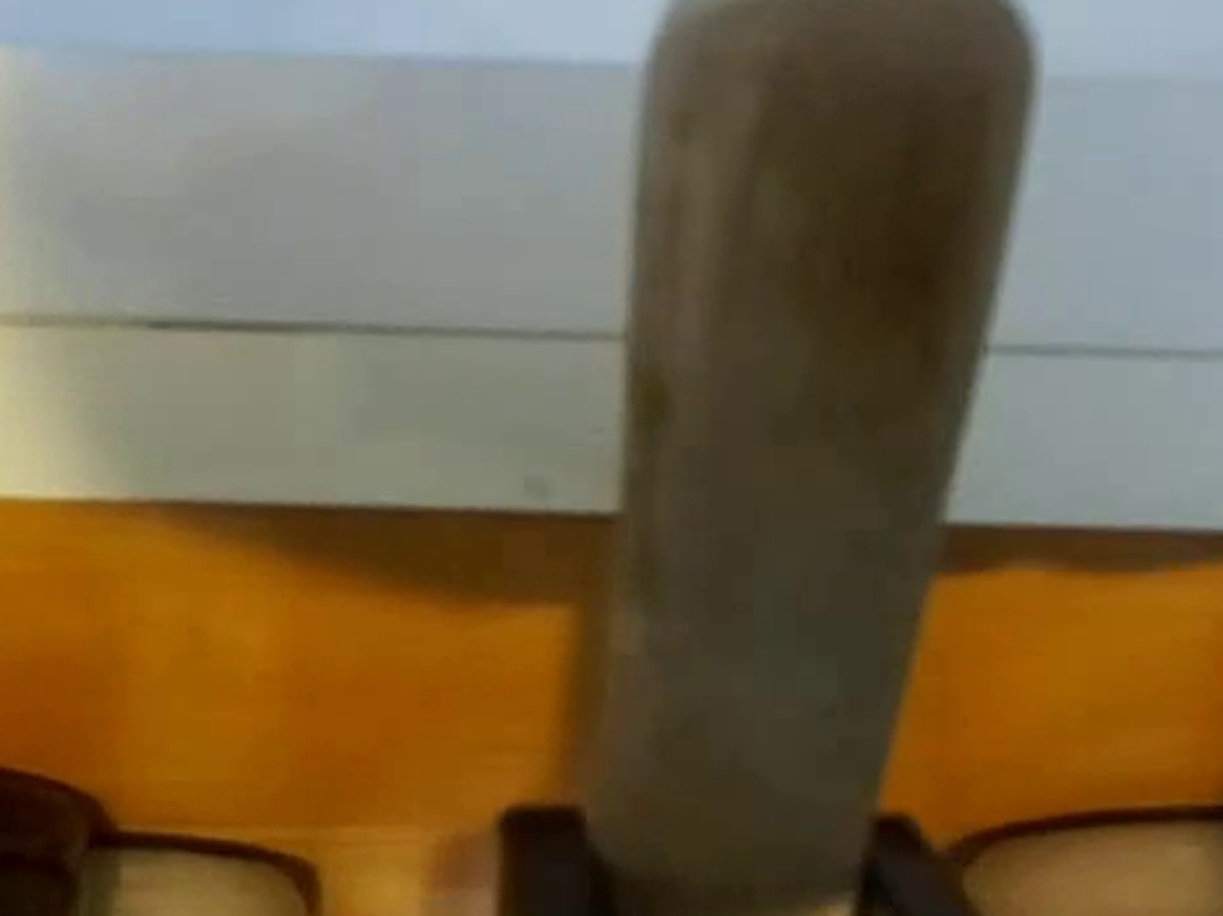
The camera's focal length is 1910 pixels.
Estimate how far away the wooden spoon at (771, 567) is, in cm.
13.2
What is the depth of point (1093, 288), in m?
0.195
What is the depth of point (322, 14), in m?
0.539
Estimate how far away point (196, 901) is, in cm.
38.5
